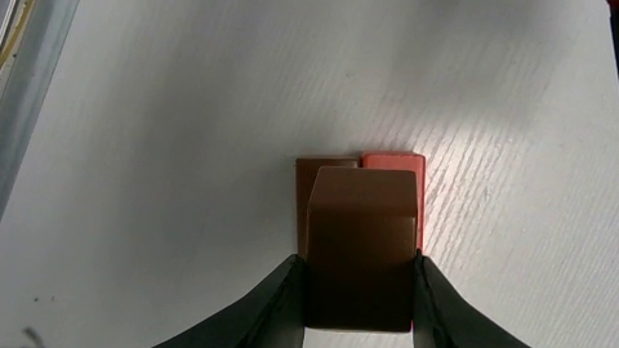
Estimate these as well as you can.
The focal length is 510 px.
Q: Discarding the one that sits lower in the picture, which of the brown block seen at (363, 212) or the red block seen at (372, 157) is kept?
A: the red block
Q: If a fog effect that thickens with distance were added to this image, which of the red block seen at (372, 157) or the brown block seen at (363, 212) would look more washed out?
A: the red block
